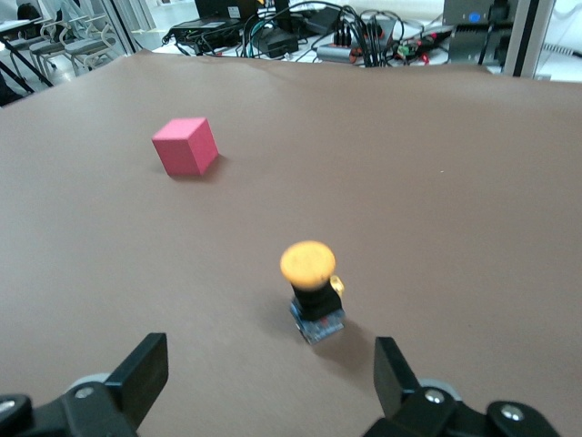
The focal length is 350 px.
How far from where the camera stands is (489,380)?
235 millimetres

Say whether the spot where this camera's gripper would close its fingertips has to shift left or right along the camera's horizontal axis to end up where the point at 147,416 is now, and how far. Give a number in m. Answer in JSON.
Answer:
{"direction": "left", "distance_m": 0.097}

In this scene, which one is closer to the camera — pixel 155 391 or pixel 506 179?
pixel 155 391

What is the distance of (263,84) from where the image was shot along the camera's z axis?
0.739 meters

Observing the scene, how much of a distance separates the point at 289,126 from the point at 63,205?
14.17 inches

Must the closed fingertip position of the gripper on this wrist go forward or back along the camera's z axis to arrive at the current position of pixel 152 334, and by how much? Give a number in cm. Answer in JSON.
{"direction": "back", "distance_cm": 2.0}

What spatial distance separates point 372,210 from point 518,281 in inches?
5.97

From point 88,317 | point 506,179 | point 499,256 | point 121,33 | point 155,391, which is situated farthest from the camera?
point 121,33

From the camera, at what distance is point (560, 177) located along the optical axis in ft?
1.215

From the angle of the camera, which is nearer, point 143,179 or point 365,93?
point 143,179

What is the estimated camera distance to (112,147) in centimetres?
63.3

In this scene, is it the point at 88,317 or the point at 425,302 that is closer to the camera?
the point at 425,302

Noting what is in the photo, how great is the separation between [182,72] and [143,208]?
593mm

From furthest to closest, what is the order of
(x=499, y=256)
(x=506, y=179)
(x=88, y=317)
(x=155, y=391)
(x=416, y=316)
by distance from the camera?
1. (x=506, y=179)
2. (x=88, y=317)
3. (x=499, y=256)
4. (x=416, y=316)
5. (x=155, y=391)

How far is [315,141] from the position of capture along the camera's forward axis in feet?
1.701

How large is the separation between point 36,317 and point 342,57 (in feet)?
2.384

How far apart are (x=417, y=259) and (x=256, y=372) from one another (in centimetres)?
17.2

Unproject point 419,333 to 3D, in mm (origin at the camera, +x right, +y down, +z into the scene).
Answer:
(96, 85, 269)

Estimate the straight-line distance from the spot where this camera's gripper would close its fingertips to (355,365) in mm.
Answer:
118

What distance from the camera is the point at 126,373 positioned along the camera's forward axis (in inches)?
4.57

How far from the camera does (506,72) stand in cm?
53.2

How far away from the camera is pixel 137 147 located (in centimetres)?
61.4

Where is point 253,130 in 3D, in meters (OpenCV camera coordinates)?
(-0.067, -0.151, 0.581)

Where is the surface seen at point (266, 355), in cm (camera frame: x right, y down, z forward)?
(-2.1, 10.5, 27.7)

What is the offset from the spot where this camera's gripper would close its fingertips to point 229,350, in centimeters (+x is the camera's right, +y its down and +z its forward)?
(-4.2, 4.2, 12.3)

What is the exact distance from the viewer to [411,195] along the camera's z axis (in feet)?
1.281

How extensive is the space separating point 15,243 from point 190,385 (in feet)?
1.157
